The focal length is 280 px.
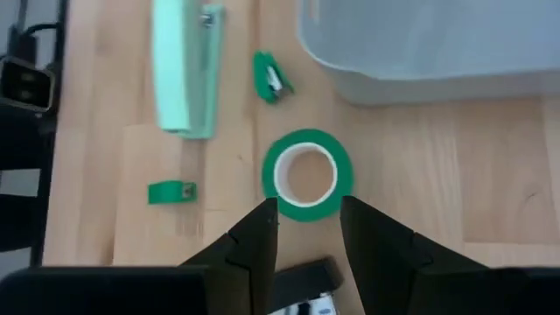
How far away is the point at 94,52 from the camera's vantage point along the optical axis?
0.297 metres

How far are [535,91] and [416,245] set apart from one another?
16.1 cm

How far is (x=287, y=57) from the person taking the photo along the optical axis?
0.228 meters

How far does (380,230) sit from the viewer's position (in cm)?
7.5

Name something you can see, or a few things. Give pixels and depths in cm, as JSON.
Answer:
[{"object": "table", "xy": [490, 175], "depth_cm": 17.5}]

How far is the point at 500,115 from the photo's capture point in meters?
0.177

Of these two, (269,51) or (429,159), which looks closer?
(429,159)

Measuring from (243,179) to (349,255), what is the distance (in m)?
0.142

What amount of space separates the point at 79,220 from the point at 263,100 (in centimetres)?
21.6

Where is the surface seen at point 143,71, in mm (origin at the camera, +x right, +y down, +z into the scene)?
(-133, -85, 272)

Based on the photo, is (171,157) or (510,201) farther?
(171,157)

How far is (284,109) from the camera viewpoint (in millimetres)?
222

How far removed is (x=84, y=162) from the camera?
0.917 feet

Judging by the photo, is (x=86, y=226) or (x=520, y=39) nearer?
(x=520, y=39)

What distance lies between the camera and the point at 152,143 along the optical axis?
257mm

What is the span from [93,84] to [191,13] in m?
0.156

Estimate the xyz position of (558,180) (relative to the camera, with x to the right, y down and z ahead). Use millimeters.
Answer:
(163, 13, 164)

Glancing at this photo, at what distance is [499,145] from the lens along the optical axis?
175mm
